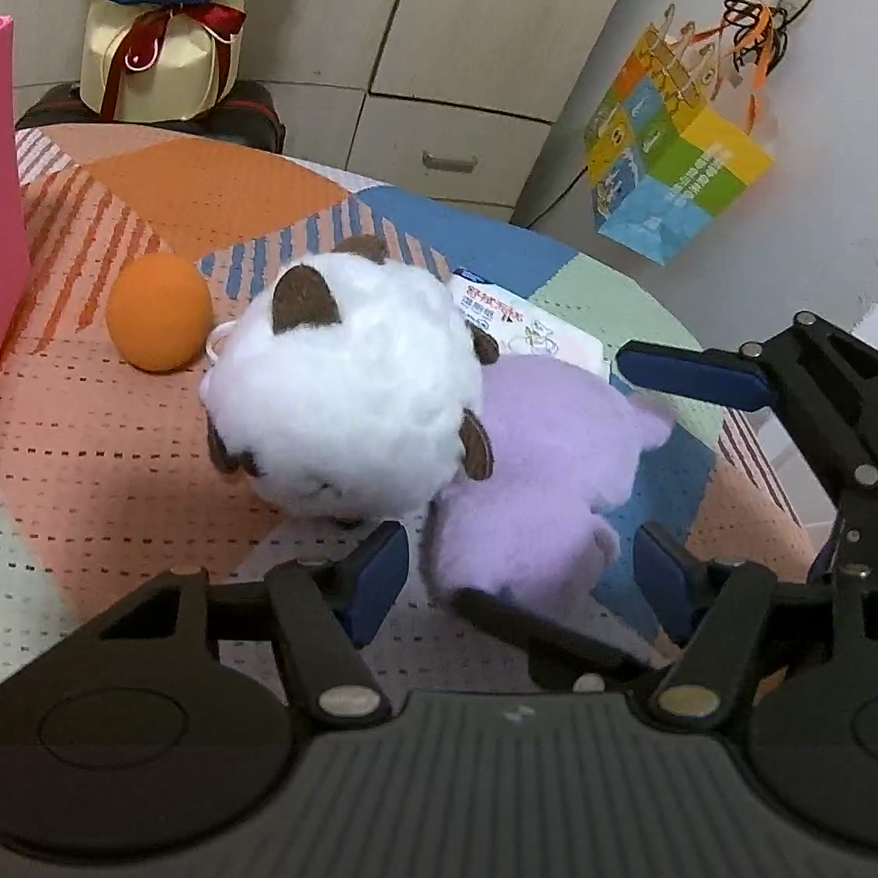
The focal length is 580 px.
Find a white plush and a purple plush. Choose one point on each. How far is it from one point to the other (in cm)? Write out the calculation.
White plush: pixel (347, 414), depth ≈ 13.1 cm
Purple plush: pixel (524, 534), depth ≈ 16.3 cm
Offset in the image plane ≈ 5.5 cm
Depth offset = 16.3 - 13.1 = 3.2 cm
Total distance = √(offset in the image plane² + depth offset²) = √(5.5² + 3.2²) = 6.4 cm
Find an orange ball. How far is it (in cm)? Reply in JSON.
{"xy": [157, 317], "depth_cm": 16.4}
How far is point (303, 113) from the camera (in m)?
0.75
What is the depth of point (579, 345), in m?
0.25
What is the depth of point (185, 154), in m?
0.28
